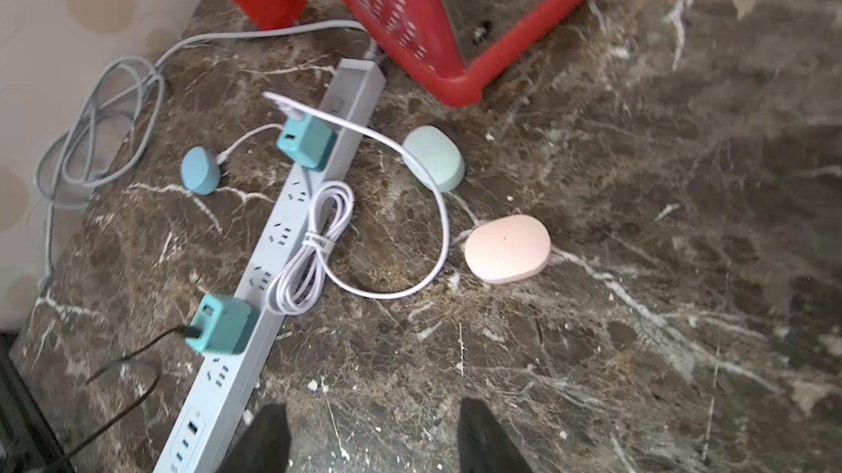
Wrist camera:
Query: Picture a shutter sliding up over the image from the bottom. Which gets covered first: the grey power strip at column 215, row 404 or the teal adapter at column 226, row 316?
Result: the grey power strip
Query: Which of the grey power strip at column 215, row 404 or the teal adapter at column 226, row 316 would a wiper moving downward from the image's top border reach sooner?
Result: the teal adapter
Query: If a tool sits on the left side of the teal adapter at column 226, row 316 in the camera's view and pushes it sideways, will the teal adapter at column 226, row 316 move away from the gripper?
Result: no
